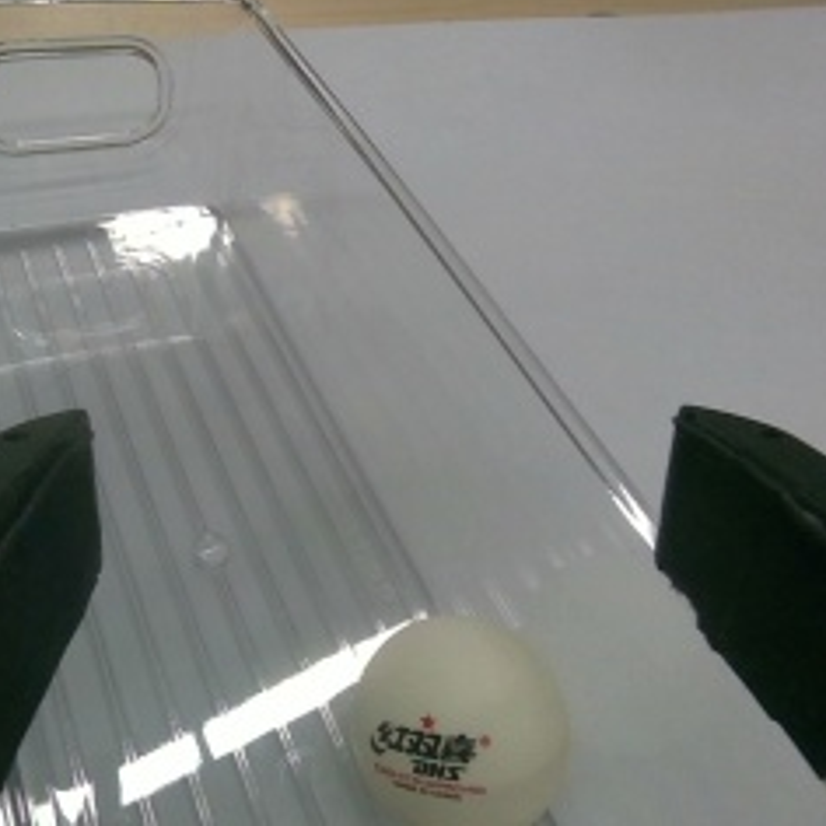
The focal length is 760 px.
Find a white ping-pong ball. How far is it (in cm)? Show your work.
Location: (463, 722)
Opposite edges: (344, 721), (568, 721)
Apparent size = 568 - 344 = 224 px
Physical size: about 4.0 cm
Distance from the camera = focal length * physical size / apparent size = 760 * 4.0 / 224 = 13.6 cm
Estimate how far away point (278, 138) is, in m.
0.216
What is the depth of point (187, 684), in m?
0.165
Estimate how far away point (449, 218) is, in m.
0.283
